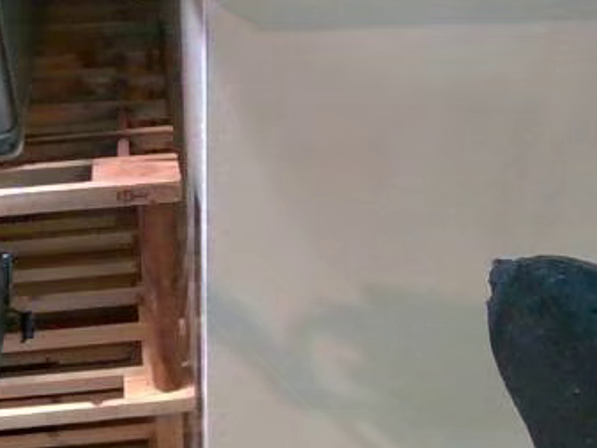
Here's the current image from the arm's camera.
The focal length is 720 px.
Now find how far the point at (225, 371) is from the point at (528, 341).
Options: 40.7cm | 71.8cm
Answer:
40.7cm
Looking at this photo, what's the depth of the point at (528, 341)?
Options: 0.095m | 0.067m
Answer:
0.095m
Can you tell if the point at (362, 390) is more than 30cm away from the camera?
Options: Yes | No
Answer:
Yes
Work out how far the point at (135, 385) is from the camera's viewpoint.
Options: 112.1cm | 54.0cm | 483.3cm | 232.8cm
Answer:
54.0cm
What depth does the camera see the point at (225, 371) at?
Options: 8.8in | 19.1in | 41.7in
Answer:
19.1in
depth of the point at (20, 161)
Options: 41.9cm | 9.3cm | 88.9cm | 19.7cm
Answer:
41.9cm
